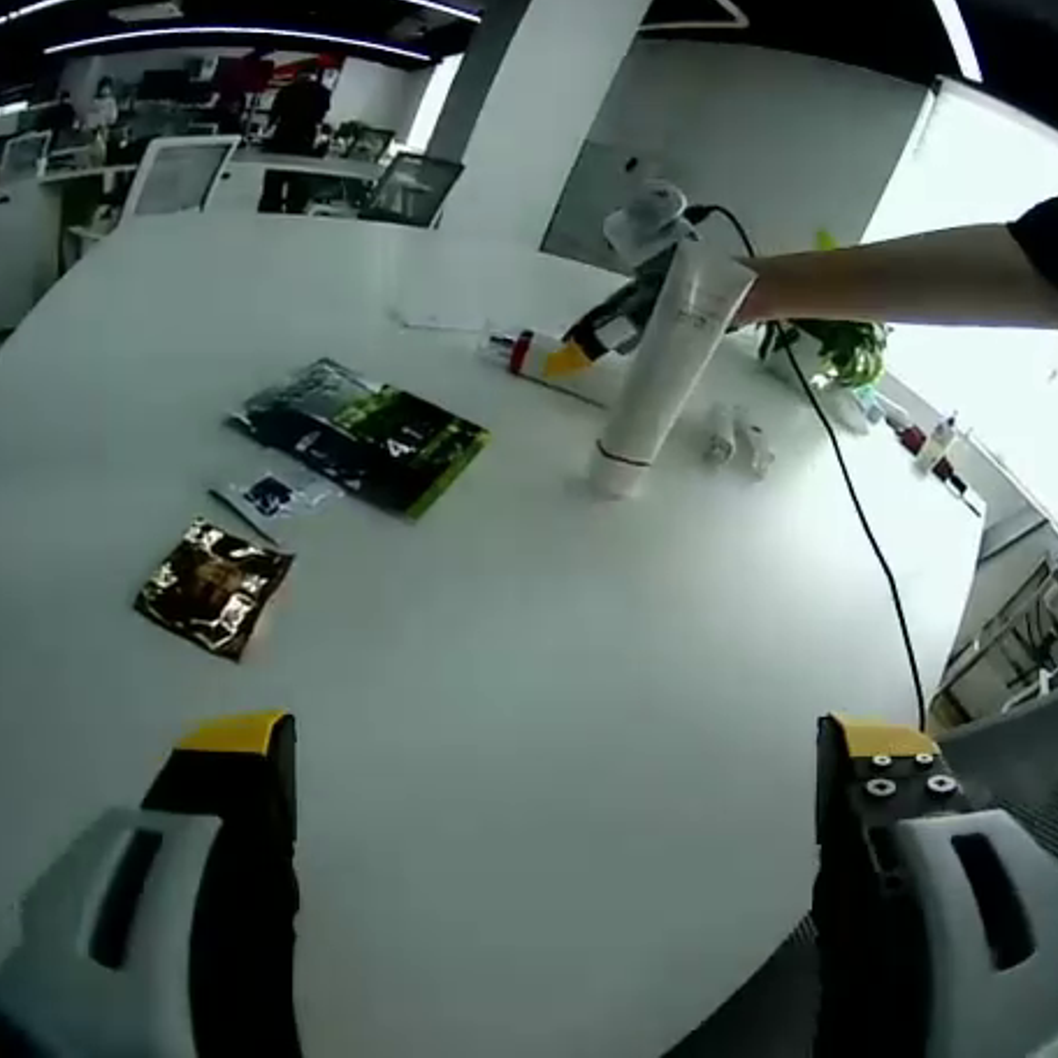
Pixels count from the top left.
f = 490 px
The real width of the tall white tube @ column 704, row 291 is roughly 0.04 meters.
The camera sees the white column @ column 502, row 140 at a depth of 2.22 meters.
